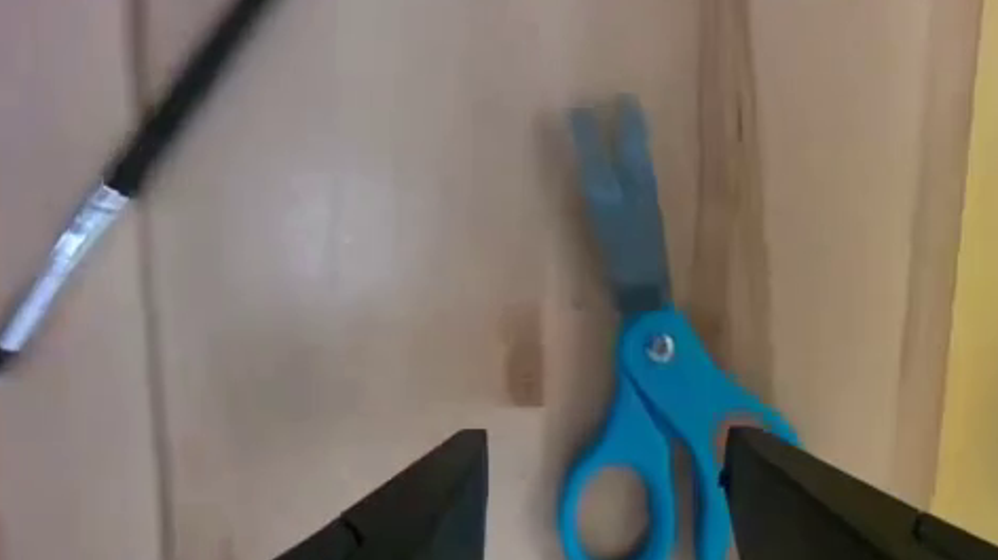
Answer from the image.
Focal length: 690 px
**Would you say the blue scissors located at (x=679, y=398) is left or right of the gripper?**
right

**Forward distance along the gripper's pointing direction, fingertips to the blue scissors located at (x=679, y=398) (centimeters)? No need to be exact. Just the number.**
5

